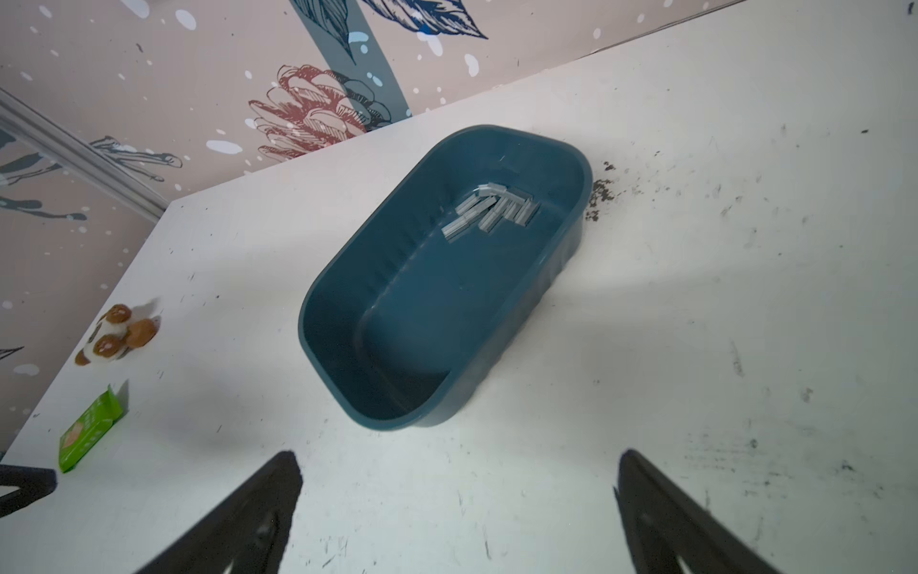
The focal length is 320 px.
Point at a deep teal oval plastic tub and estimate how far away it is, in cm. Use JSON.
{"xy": [416, 309], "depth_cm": 30.9}
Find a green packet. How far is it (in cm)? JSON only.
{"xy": [84, 433], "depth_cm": 38.9}
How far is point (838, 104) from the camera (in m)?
0.254
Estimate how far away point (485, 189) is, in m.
0.342
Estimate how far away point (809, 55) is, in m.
0.284
